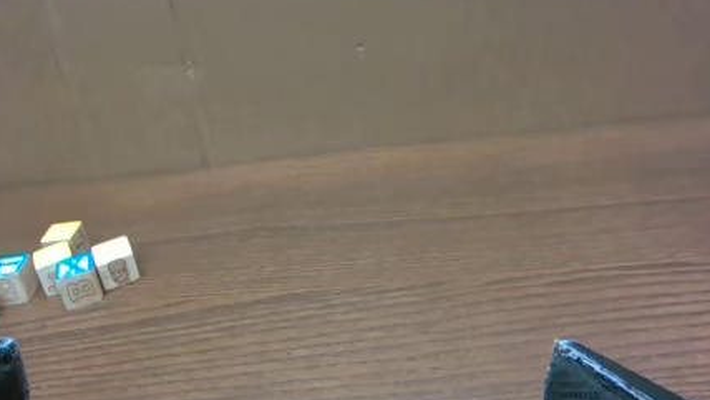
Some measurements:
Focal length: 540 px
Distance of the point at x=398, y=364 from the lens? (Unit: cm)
Close to 34.6 cm.
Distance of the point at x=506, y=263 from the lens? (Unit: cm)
Close to 42.8 cm.
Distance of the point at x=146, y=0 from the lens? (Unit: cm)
Close to 53.9 cm.
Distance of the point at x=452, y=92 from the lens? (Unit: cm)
Close to 60.4 cm.
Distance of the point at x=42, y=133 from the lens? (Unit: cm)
Close to 60.7 cm.
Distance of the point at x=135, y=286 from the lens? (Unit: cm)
Close to 43.7 cm.
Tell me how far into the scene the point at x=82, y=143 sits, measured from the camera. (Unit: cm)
About 61.5 cm.
